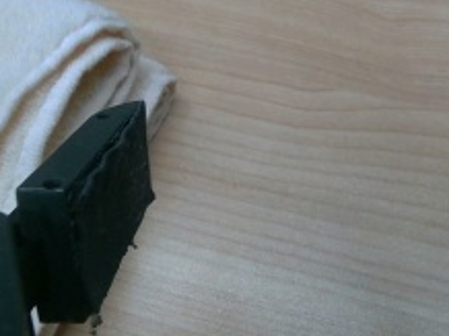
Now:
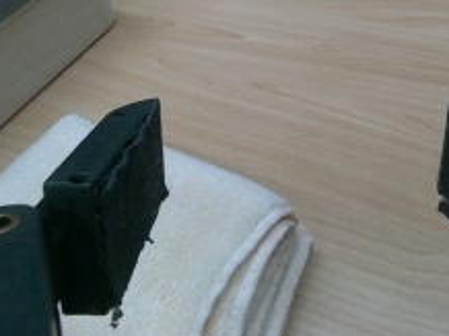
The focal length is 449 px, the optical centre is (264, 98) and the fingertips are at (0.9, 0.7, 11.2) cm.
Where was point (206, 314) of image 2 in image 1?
out of view
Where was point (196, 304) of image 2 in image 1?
out of view
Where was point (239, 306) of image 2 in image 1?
[31, 145]
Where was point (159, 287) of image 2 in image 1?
out of view
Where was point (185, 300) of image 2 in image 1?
out of view
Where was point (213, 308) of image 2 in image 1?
out of view
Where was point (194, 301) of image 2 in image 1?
out of view
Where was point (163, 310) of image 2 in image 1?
out of view
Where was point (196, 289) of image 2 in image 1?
out of view
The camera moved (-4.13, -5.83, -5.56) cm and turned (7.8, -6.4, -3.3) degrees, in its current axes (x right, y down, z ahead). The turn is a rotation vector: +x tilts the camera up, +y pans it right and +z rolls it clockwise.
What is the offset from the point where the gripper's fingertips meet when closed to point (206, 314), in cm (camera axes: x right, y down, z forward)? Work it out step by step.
Same point in image 1: out of view, so can't triangulate
Estimated depth ~ 18.1 cm
Right of the camera = (x - centre x) * depth / focal length = (206 - 264) * 18.1 / 449 = -2.3 cm
Down from the camera = (y - centre y) * depth / focal length = (314 - 98) * 18.1 / 449 = 8.7 cm
Offset = (right, down, depth) - fingertips = (-2.3, 8.7, 18.1) - (0.9, 0.7, 11.2) = (-3.2, 8.0, 6.9) cm
Would closing now pinch that exact spot? no
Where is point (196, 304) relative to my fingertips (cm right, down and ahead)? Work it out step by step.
Same point in image 1: out of view, so can't triangulate
Estimated depth ~ 18.6 cm
Right of the camera = (x - centre x) * depth / focal length = (196 - 264) * 18.6 / 449 = -2.8 cm
Down from the camera = (y - centre y) * depth / focal length = (304 - 98) * 18.6 / 449 = 8.5 cm
Offset = (right, down, depth) - fingertips = (-2.8, 8.5, 18.6) - (0.9, 0.7, 11.2) = (-3.7, 7.8, 7.4) cm
Would closing now pinch that exact spot? no
